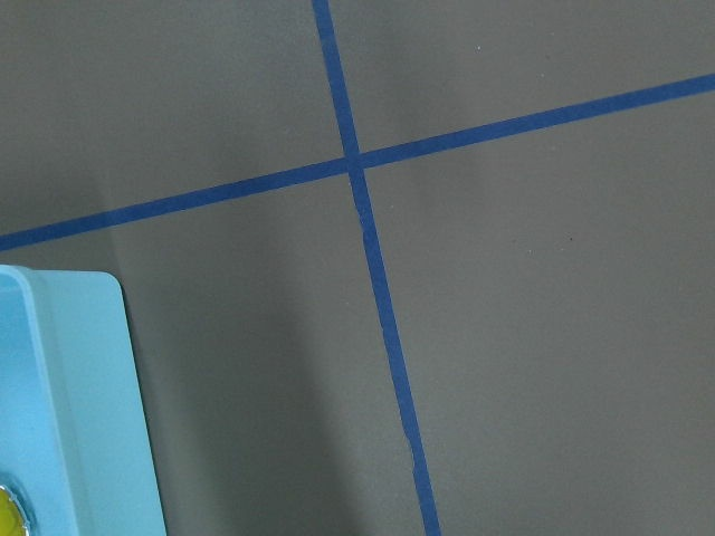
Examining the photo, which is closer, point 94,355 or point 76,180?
point 94,355

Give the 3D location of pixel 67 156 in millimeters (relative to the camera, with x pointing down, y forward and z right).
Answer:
(-72, 338, -191)

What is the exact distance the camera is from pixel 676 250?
330mm

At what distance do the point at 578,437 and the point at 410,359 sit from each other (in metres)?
0.121

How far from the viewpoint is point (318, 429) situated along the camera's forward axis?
34.3cm

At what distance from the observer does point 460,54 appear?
327 millimetres

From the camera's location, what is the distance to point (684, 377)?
334mm

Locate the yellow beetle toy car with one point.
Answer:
(6, 516)

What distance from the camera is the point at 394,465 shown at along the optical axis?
342 mm

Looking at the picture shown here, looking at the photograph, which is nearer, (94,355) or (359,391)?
(94,355)

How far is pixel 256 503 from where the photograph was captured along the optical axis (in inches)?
13.65

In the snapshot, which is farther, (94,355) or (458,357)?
(458,357)

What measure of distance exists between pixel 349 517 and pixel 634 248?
0.257 meters

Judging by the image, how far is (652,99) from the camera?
325 mm

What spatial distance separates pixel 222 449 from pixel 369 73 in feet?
0.872

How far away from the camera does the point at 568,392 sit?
337mm

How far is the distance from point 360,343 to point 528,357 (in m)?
0.110

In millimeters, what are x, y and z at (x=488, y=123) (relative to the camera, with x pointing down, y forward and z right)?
(-91, 329, 84)
